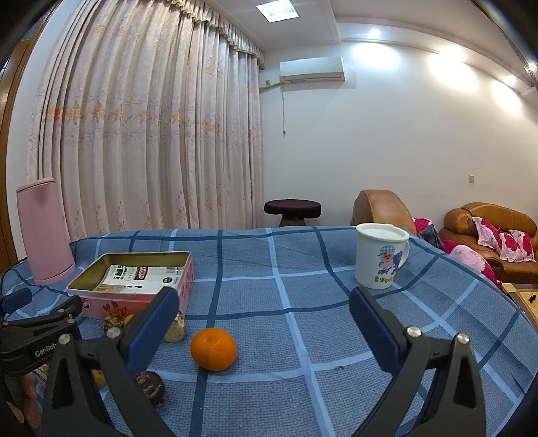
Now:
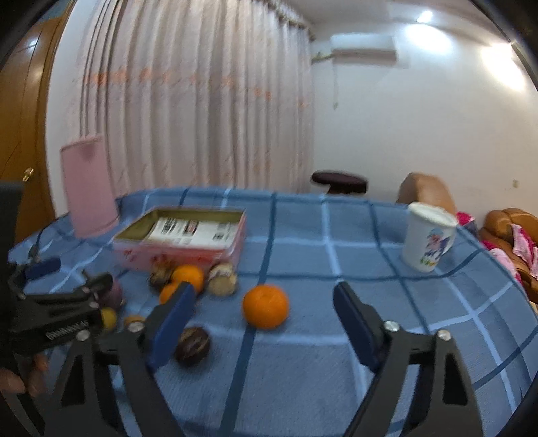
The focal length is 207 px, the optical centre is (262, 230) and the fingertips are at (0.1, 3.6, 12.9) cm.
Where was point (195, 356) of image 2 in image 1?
[151, 399]
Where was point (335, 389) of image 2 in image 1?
[294, 422]
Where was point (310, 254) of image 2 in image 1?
[259, 289]
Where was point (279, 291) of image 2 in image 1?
[225, 333]
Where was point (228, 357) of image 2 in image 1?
[184, 400]
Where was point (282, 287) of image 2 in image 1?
[230, 327]
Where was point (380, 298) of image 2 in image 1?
[334, 324]
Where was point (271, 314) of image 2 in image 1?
[218, 356]
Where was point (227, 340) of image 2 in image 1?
[181, 384]
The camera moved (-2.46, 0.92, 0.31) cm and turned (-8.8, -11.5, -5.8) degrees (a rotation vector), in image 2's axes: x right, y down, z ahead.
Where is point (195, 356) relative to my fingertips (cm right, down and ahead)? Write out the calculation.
Match in image 1: (151, 399)
Lens distortion: too large to triangulate
Estimated depth ≈ 13.7 cm
Right of the camera ≈ -5.5 cm
Down from the camera ≈ 10.2 cm
From the fingertips = (right, down, depth) - fingertips = (-5.5, 10.2, 13.7) - (0.1, 3.6, 12.9) = (-5.6, 6.6, 0.8) cm
Between the fingers? no
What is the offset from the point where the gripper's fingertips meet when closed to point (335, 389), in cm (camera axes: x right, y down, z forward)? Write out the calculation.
Match in image 1: (294, 422)
Lens distortion: too large to triangulate
Estimated depth ≈ 12.5 cm
Right of the camera ≈ 6.0 cm
Down from the camera ≈ 13.2 cm
From the fingertips = (right, down, depth) - fingertips = (6.0, 13.2, 12.5) - (0.1, 3.6, 12.9) = (5.9, 9.6, -0.4) cm
Between the fingers? no
